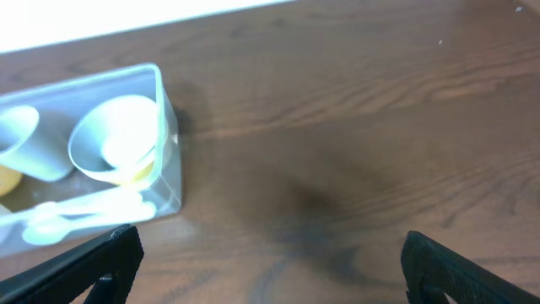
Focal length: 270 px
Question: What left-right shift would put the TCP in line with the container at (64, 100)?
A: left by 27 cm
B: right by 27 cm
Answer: A

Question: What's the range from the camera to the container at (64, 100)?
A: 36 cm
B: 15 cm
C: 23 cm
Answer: A

